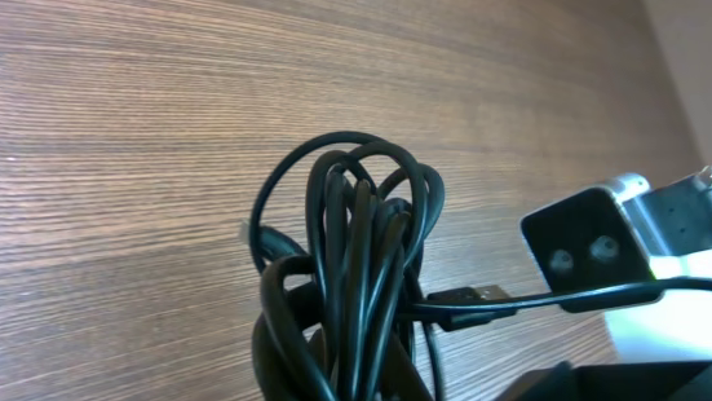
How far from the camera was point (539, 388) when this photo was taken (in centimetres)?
13.4

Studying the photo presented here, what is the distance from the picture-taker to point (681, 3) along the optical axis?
2.301 feet

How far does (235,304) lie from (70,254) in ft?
0.263

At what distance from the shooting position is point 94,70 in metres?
0.216

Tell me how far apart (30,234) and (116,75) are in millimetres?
91

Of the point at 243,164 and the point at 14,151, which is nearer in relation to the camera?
the point at 14,151

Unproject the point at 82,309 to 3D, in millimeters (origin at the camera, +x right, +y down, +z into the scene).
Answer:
(-123, 49, 186)

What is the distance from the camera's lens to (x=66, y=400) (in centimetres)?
17.5

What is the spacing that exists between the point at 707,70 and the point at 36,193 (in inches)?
35.44

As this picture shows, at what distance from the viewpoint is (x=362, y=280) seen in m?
0.075

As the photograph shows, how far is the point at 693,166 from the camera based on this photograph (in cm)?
66.0

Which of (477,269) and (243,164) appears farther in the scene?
(477,269)

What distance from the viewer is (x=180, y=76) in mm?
240

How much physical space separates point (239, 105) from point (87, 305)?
0.444 ft

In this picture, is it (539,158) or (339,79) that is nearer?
(339,79)

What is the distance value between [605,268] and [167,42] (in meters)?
0.246

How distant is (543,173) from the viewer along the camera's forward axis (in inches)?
16.42

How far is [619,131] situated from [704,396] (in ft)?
1.772

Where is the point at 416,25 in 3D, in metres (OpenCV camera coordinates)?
(0.054, -0.155, 0.370)

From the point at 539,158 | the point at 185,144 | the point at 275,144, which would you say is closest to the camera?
the point at 185,144

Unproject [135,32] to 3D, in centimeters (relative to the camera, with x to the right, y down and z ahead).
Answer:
(-12.3, -9.3, 23.2)

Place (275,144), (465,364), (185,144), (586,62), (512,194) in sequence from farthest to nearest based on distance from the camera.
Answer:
(586,62) > (512,194) > (465,364) > (275,144) > (185,144)

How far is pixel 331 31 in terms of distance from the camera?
313mm
